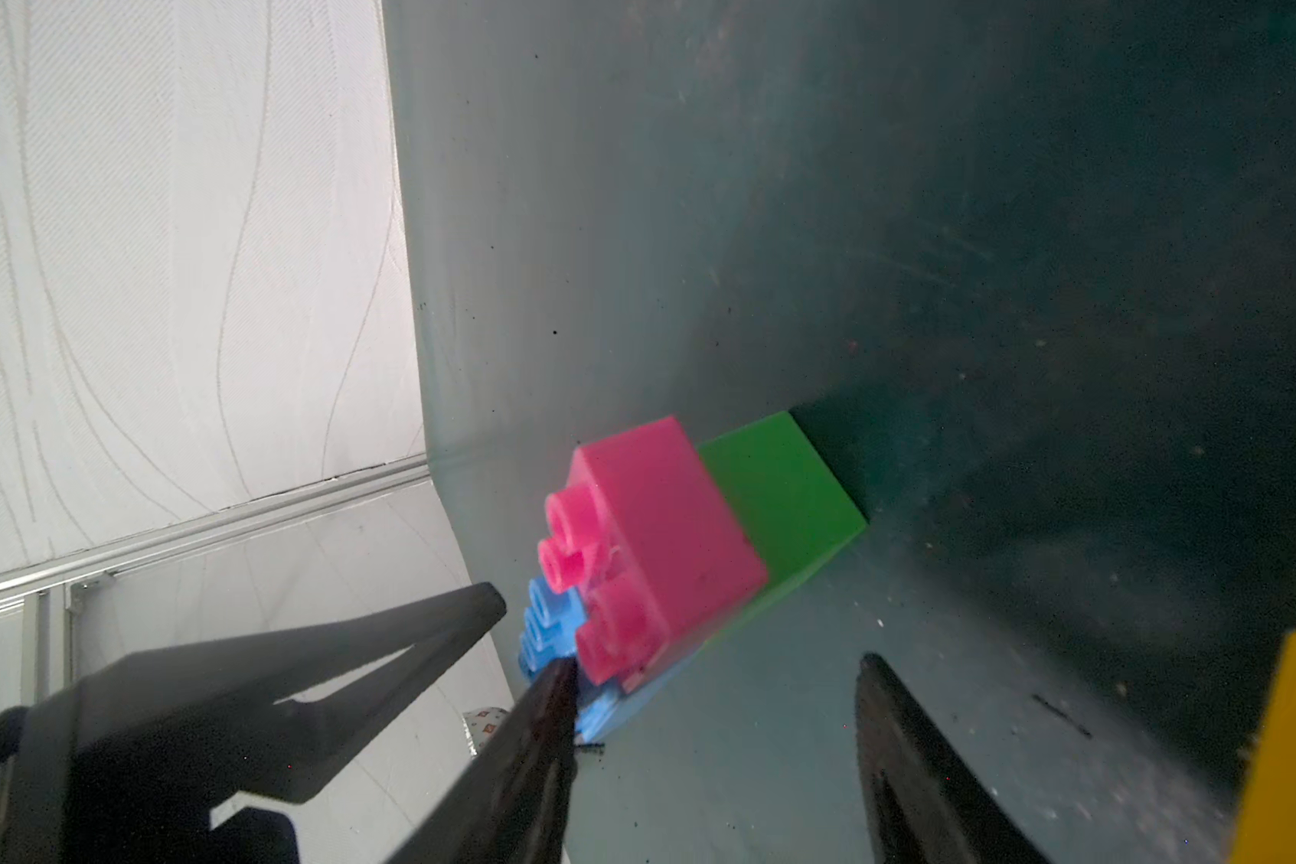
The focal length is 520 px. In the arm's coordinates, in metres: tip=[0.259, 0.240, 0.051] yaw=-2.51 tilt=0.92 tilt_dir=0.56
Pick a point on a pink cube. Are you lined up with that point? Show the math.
Pink cube: at (659, 559)
Where the gripper would land if it went straight down: (864, 579)
Offset right in the image ~ -0.008 m
Offset up in the image ~ 0.026 m
Image right, in the arm's axes = (cos(yaw), sin(yaw)) = (cos(-2.51), sin(-2.51)) = (-0.807, -0.590)
Image up, in the arm's axes = (-sin(yaw), cos(yaw)) = (0.590, -0.807)
Move = offset right * image right + offset up * image up = -0.008 * (-0.807, -0.590) + 0.026 * (0.590, -0.807) = (0.022, -0.016) m
Goal = tip + move = (0.259, 0.240) + (0.022, -0.016) = (0.281, 0.224) m
Length of the move = sqrt(0.022**2 + (-0.016)**2) = 0.027 m
Lined up (within 0.02 m)? 0.027 >= 0.02, so no
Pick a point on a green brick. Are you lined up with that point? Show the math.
Green brick: at (787, 498)
Where the gripper would land if it went straight down: (864, 579)
Offset right in the image ~ -0.013 m
Offset up in the image ~ 0.019 m
Image right, in the arm's axes = (cos(yaw), sin(yaw)) = (cos(-2.51), sin(-2.51)) = (-0.807, -0.590)
Image up, in the arm's axes = (-sin(yaw), cos(yaw)) = (0.590, -0.807)
Move = offset right * image right + offset up * image up = -0.013 * (-0.807, -0.590) + 0.019 * (0.590, -0.807) = (0.022, -0.008) m
Goal = tip + move = (0.259, 0.240) + (0.022, -0.008) = (0.281, 0.232) m
Length of the move = sqrt(0.022**2 + (-0.008)**2) = 0.023 m
Lined up (within 0.02 m)? 0.023 >= 0.02, so no
